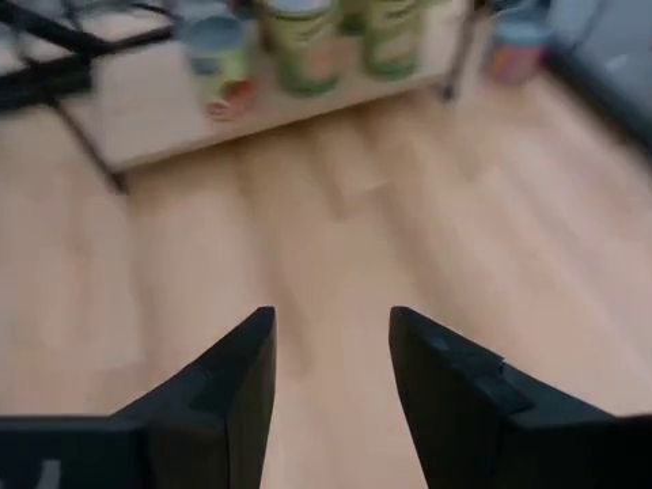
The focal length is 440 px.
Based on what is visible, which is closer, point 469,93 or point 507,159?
point 507,159

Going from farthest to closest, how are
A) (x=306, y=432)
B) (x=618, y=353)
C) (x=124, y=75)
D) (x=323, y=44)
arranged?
(x=124, y=75) → (x=323, y=44) → (x=618, y=353) → (x=306, y=432)

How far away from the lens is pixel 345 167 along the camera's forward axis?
49.0 centimetres

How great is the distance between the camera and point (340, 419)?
34.8cm

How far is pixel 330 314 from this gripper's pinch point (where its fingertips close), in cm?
29.0

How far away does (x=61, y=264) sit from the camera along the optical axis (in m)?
0.438

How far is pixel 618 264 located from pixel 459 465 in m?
0.416

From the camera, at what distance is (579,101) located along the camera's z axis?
1.727ft

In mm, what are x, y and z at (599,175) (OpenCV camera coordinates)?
(278, -70, 467)

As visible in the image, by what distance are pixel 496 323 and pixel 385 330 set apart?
95mm

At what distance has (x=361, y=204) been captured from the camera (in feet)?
1.512

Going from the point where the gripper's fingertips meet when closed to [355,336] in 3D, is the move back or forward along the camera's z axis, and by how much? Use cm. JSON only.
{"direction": "forward", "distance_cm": 27.6}

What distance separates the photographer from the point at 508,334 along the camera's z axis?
380 millimetres

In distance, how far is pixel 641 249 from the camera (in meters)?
0.419

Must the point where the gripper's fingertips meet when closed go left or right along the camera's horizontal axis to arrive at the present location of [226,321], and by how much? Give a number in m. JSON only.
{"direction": "left", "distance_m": 0.095}

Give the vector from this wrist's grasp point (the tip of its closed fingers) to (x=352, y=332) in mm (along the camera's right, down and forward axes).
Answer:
(19, 57, 277)

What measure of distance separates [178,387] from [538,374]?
14.31 inches

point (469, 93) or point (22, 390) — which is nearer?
point (22, 390)

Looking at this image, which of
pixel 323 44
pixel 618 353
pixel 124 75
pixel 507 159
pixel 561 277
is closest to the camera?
pixel 618 353

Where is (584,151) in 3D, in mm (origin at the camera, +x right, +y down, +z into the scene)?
(274, -99, 486)

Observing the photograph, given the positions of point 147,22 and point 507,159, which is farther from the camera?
point 147,22

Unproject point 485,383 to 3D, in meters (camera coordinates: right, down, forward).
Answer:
(0.024, 0.021, 0.068)

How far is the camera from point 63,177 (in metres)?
0.506

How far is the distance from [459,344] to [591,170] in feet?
1.536

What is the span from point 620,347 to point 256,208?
1.143ft

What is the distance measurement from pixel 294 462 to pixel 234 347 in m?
0.291

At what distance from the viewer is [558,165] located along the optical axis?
47.7cm
